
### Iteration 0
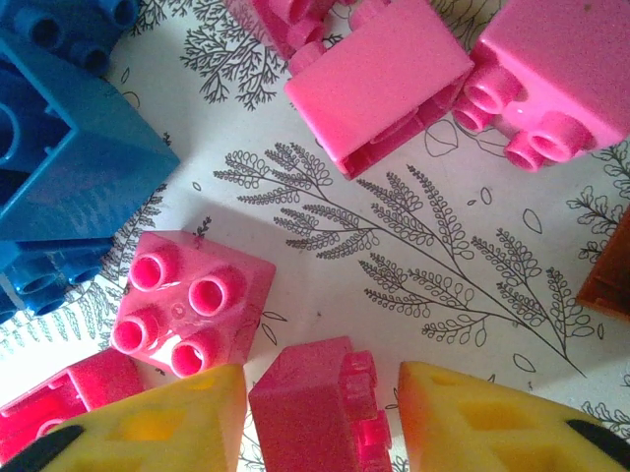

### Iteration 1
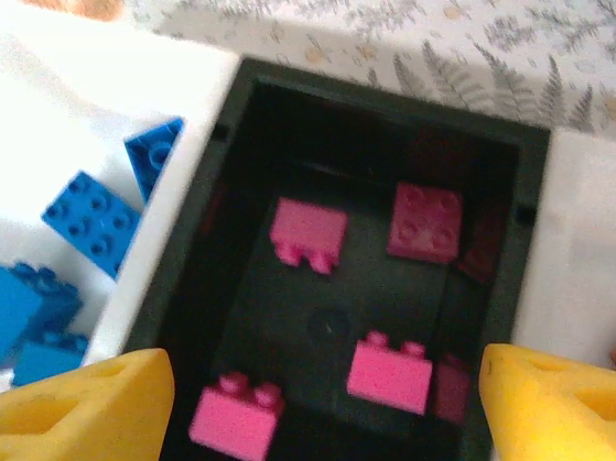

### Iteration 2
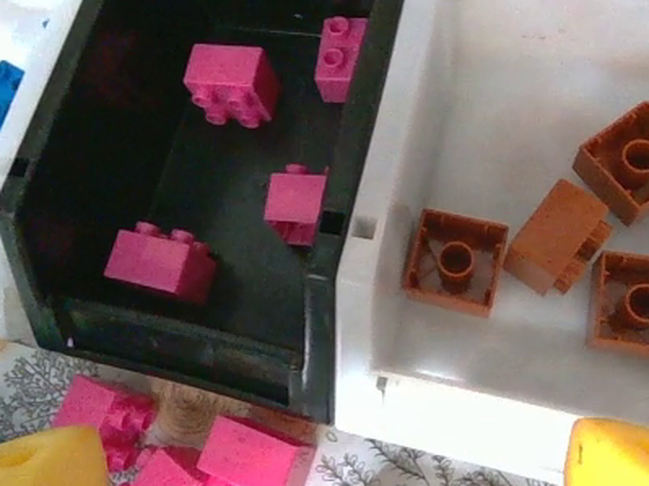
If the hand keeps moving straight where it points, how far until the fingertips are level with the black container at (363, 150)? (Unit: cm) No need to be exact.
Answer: 11
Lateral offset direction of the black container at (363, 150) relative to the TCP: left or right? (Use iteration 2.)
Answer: right
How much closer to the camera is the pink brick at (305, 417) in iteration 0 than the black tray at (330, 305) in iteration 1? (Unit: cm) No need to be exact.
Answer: 14
